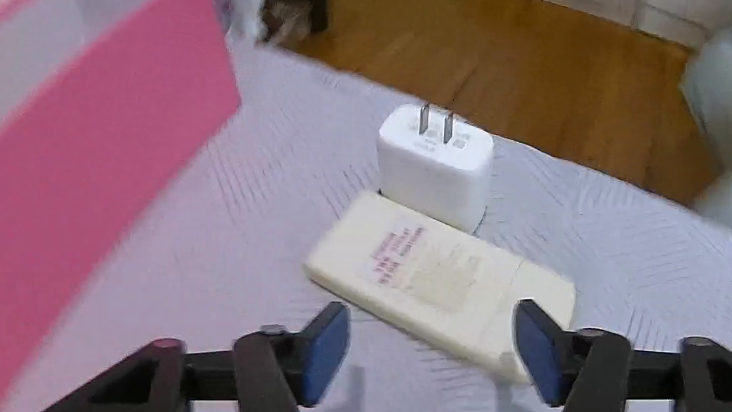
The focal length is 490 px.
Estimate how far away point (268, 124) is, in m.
0.309
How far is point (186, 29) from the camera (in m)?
0.245
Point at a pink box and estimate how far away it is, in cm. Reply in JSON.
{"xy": [52, 122], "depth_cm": 18.0}
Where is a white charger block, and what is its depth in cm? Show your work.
Pixel: (434, 160)
Edge pixels: (378, 139), (490, 185)
Apparent span = √((490 − 378)² + (185 − 139)²) = 121 px
Real span ≈ 5.6 cm
Distance = focal length × real span ÷ apparent span = 490 × 5.6 ÷ 121 = 22.7 cm
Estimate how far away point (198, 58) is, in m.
0.262
